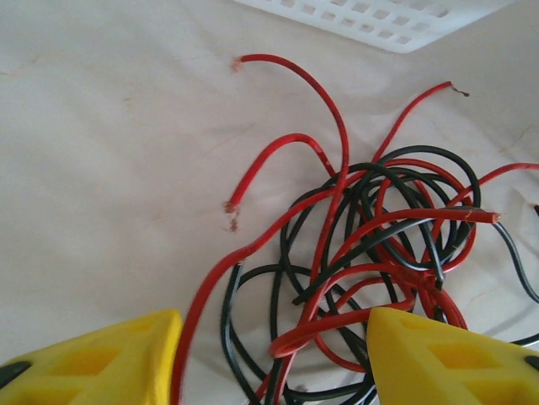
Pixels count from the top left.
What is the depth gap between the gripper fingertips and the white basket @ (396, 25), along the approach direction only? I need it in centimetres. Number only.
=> 11.3
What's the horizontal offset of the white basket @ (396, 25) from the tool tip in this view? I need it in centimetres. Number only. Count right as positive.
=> 5.9
